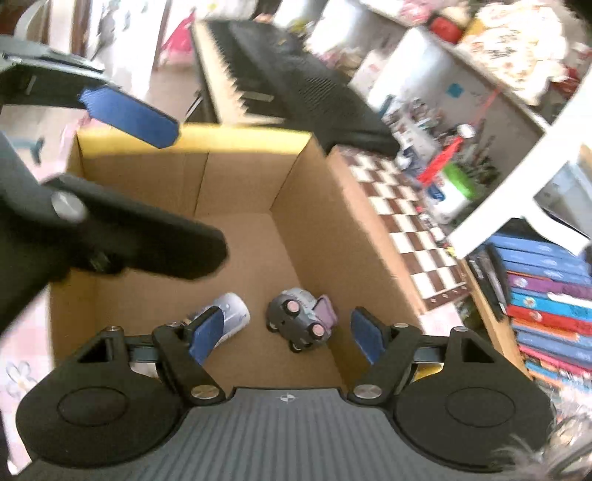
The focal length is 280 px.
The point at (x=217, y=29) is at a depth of 73.8 centimeters.
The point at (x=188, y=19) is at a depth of 156.0 centimeters.
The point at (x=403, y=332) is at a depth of 8.7 centimeters.
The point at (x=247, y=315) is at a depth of 23.0 centimeters.
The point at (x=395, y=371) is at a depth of 6.3 centimeters.
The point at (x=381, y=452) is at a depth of 3.6 centimeters.
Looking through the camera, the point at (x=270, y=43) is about 69.4 centimeters away.
